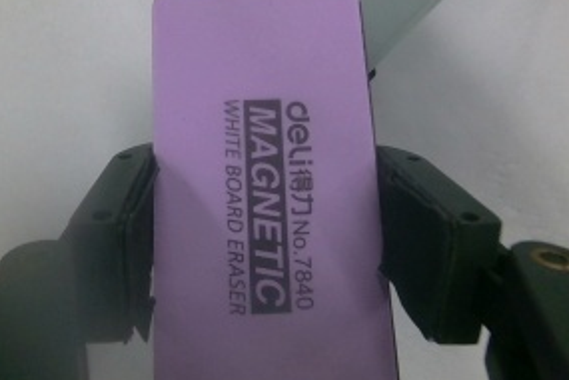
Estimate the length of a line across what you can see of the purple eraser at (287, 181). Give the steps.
Actual size ≈ 4.2 cm
Edges: (158, 181), (376, 181)
Apparent size = 376 - 158 = 218 px
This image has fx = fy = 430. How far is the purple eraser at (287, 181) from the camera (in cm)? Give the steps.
Depth = focal length × actual size / apparent size = 430 × 4.2 / 218 = 8.3 cm
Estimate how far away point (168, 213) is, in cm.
8.3
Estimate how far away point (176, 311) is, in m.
0.079
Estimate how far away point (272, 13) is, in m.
0.089
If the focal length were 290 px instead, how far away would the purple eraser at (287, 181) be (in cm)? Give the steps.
Depth = focal length × actual size / apparent size = 290 × 4.2 / 218 = 5.6 cm
